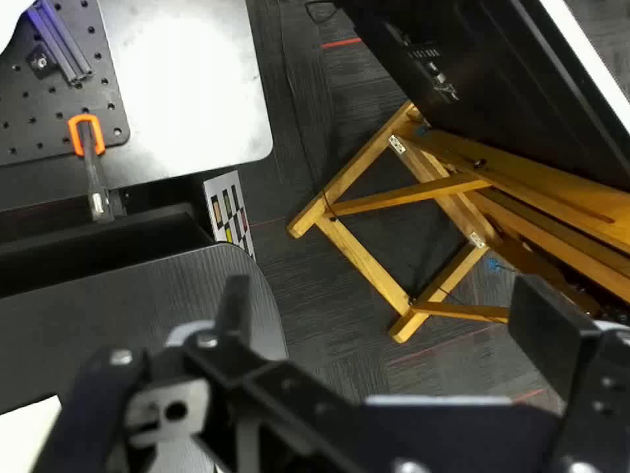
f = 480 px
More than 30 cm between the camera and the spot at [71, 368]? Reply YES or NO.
YES
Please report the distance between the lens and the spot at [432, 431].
8.9 cm
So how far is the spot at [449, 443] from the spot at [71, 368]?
54.0 cm
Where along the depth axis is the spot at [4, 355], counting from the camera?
49.9 cm
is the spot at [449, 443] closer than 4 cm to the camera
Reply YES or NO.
NO
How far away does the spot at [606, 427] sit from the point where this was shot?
8.3 cm
